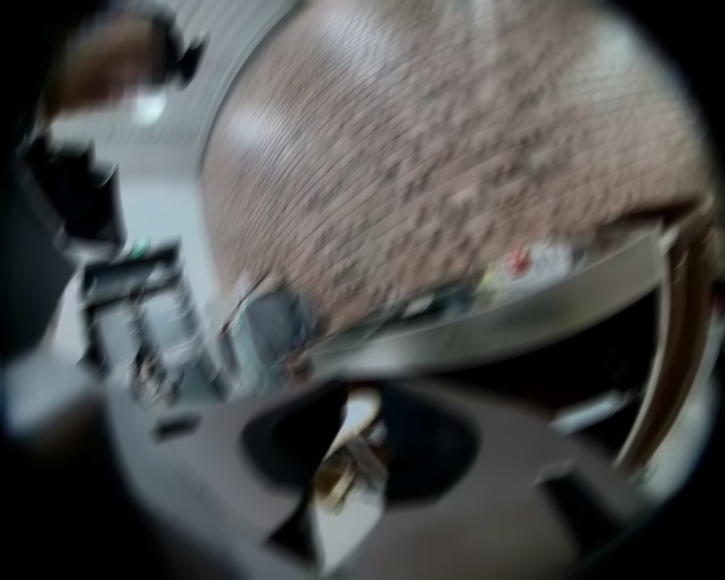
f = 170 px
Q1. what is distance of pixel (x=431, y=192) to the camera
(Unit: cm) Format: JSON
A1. {"value_cm": 60.6}

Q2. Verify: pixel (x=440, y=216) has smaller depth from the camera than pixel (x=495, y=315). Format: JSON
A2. {"value": false}

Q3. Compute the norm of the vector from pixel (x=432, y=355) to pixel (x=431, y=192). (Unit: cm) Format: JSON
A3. {"value_cm": 63.3}

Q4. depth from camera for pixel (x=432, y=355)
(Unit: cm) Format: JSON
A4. {"value_cm": 24.3}

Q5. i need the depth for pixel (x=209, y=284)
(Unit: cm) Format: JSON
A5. {"value_cm": 236.7}

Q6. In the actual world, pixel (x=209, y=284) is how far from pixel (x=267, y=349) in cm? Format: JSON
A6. {"value_cm": 268.8}

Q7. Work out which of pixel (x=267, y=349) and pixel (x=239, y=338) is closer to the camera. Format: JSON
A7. {"value": "pixel (x=267, y=349)"}

